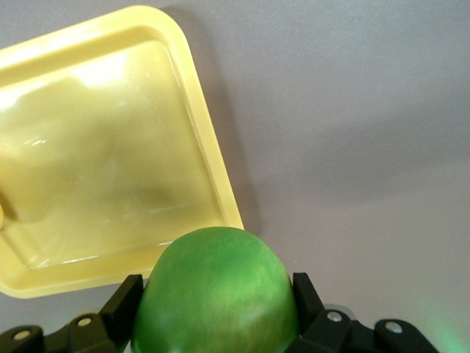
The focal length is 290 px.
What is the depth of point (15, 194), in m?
0.327
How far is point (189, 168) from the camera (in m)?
0.300
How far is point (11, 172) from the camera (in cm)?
31.5
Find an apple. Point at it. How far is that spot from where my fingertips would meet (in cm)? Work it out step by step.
Where the fingertips would meet: pixel (218, 281), depth ≈ 16.4 cm
Apple: pixel (217, 296), depth ≈ 10.8 cm
Ahead = object depth − fingertip depth = 10.8 − 16.4 = -5.6 cm
Right of the fingertips ≈ 0.4 cm
Down from the fingertips ≈ -1.5 cm
Distance = √(ahead² + right² + down²) = √((-5.6)² + 0.4² + (-1.5)²) = 5.8 cm
